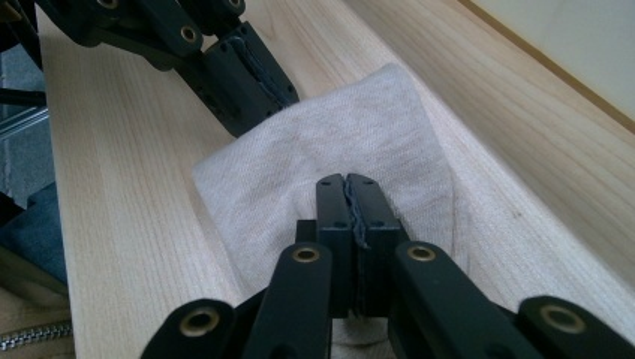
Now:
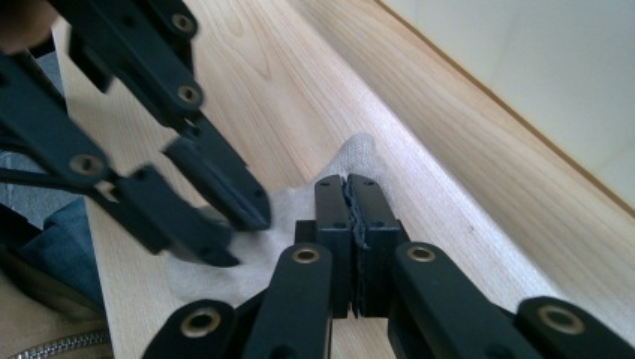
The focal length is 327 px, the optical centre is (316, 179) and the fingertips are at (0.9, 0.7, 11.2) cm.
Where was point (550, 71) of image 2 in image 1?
out of view
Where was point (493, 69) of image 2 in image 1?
[544, 28]
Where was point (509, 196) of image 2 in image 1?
[564, 176]
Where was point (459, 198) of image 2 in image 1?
[501, 177]
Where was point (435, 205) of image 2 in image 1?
[471, 186]
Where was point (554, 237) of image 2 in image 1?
[624, 225]
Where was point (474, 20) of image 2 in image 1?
out of view
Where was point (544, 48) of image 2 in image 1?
out of view
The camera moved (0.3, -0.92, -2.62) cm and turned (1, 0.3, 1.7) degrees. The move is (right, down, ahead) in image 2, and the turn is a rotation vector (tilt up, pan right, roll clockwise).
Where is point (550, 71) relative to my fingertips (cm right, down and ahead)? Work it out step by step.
In image 1: out of view, so can't triangulate
Depth by eye ≈ 12.2 cm
Right of the camera = (x − centre x) × depth / focal length = (550 − 316) × 12.2 / 327 = 8.7 cm
Down from the camera = (y − centre y) × depth / focal length = (71 − 179) × 12.2 / 327 = -4.0 cm
From the fingertips = (right, down, depth) − fingertips = (8.7, -4.0, 12.2) − (0.9, 0.7, 11.2) = (7.8, -4.7, 1.0) cm
Would closing now pinch that exact spot? no
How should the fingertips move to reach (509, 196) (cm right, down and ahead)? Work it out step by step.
In image 1: (564, 176)
Lens distortion: small
Corrected for the turn = (564, 176) rotated by (-1, -0.3, -1.7) degrees = (561, 174)
Shift in x = 561 − 509 = 52 px
Pixels from centre = 561 − 316 = 245 px
Depth = (focal length × move right − pixels from centre × move ahead) / shift = (327 × 0.3 − 245 × (-2.62)) / 52 = (98.1 − (-641.9)) / 52 = 740 / 52 = 14.2 cm
Right of the camera = (x − centre x) × depth / focal length = (509 − 316) × 14.2 / 327 = 8.4 cm
Down from the camera = (y − centre y) × depth / focal length = (196 − 179) × 14.2 / 327 = 0.7 cm
From the fingertips = (right, down, depth) − fingertips = (8.4, 0.7, 14.2) − (0.9, 0.7, 11.2) = (7.5, 0.0, 3.0) cm
Would closing now pinch that exact spot? no
